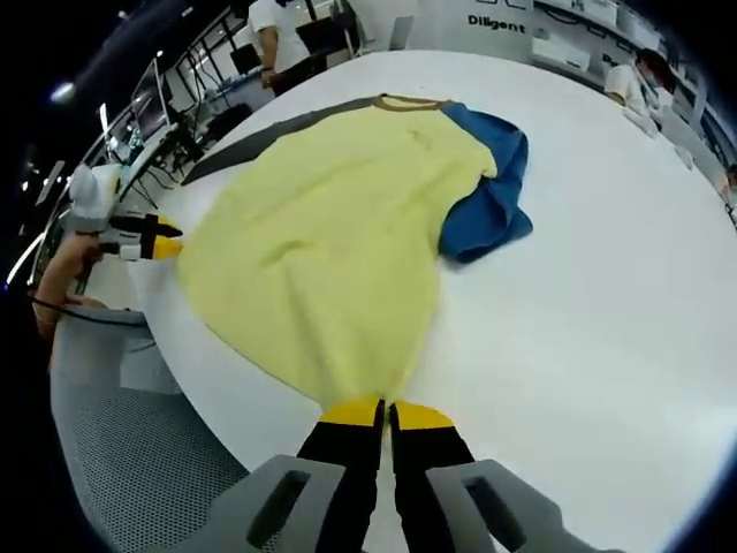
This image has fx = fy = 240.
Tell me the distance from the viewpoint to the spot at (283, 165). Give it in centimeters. 26.7 centimeters
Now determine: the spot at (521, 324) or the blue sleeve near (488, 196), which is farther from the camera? the blue sleeve near (488, 196)
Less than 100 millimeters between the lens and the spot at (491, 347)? no
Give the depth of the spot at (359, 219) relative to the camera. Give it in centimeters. 19.8 centimeters
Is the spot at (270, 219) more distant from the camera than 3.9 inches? yes
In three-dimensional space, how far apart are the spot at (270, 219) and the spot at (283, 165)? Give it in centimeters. 9.9 centimeters
